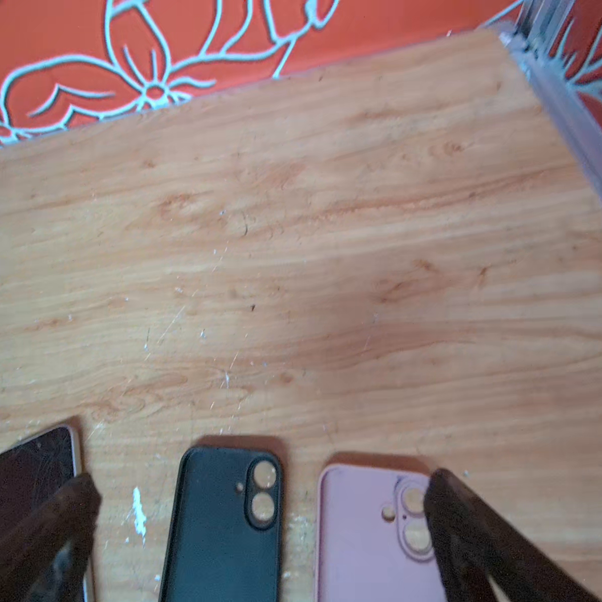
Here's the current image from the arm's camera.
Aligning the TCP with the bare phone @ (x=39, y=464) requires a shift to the left.
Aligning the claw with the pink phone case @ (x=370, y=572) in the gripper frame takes 2 inches to the right and 5 inches down.
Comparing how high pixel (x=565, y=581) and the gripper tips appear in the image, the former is lower.
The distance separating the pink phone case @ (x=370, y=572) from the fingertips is 6 inches.
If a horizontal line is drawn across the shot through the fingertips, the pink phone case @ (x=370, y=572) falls below it.
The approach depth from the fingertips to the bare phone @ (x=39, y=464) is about 4 inches.
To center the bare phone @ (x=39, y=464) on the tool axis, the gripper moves 7 inches to the left and 5 inches down.
